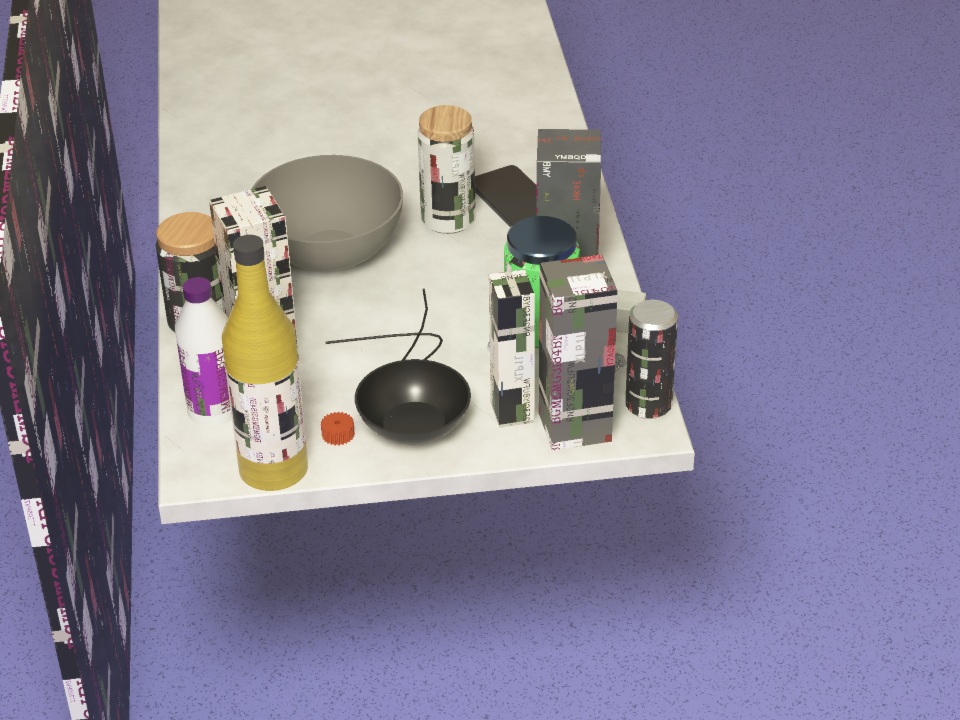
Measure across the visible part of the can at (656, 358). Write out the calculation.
Real size ≈ 5.1 cm
Edges: (627, 357), (674, 360)
Size in the image = √((674 − 627)² + (360 − 357)²) = 47 px
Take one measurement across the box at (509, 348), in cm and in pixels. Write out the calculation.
Real size ≈ 4.8 cm
Edges: (490, 348), (534, 348)
Size in the image = 534 − 490 = 44 px
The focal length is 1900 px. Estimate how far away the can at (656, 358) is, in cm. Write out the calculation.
Depth = focal length × real size / size in the image = 1900 × 5.1 / 47 = 206.2 cm
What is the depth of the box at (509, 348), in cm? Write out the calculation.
Depth = focal length × real size / size in the image = 1900 × 4.8 / 44 = 207.3 cm
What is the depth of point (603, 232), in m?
2.41
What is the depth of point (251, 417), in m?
1.98
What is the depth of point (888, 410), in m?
3.12
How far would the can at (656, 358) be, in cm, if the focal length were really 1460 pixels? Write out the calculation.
Depth = focal length × real size / size in the image = 1460 × 5.1 / 47 = 158.4 cm
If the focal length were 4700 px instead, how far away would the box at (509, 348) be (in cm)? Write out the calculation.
Depth = focal length × real size / size in the image = 4700 × 4.8 / 44 = 512.7 cm
